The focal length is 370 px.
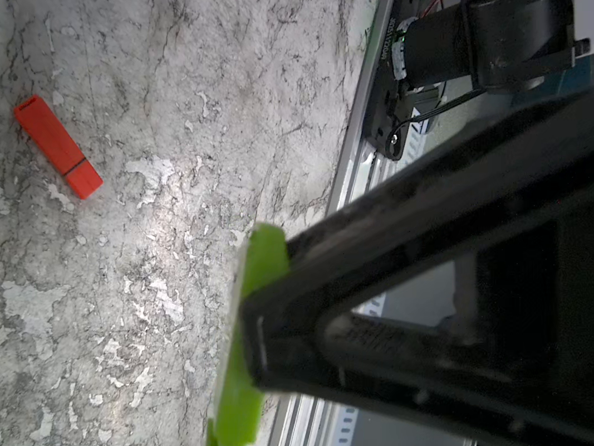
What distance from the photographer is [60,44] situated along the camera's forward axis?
19.5 centimetres

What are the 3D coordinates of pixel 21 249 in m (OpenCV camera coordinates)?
(-0.151, 0.013, 0.178)

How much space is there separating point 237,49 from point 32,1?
142 mm

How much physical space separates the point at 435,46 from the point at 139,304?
358 mm

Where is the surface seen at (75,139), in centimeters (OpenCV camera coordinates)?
(-12.9, -4.6, 20.1)

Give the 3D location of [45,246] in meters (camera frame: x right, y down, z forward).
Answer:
(-0.143, 0.012, 0.188)

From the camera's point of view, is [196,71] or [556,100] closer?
[556,100]

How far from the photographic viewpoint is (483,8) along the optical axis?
372mm

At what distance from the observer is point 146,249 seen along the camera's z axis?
9.29 inches

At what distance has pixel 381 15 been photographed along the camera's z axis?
0.433 meters

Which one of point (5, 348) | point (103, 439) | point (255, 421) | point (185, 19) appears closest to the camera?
point (255, 421)

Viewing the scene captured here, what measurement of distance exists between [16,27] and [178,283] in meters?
0.169

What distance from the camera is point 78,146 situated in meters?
0.201

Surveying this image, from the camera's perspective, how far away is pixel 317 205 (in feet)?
1.220

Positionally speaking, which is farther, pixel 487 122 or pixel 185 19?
pixel 185 19

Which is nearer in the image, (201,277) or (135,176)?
(135,176)

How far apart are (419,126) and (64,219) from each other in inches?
16.75

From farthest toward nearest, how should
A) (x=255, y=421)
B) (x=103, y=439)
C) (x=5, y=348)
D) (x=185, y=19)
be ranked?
(x=185, y=19)
(x=103, y=439)
(x=5, y=348)
(x=255, y=421)

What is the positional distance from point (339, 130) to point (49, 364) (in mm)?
315

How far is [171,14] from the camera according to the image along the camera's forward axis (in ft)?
0.813

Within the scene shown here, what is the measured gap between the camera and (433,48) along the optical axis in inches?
16.37

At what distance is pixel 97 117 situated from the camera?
21.0 centimetres

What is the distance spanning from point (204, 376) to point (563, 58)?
37.3 centimetres
